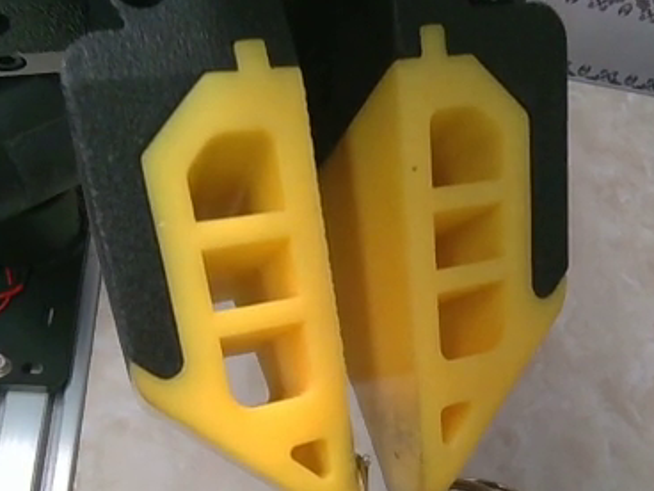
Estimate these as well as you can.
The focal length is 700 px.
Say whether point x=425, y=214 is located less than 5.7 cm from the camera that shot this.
Nope
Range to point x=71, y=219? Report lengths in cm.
41 cm
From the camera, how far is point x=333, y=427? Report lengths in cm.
9 cm
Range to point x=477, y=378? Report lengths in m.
0.10 m
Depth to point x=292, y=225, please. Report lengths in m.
0.09 m
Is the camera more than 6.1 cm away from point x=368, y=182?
Yep
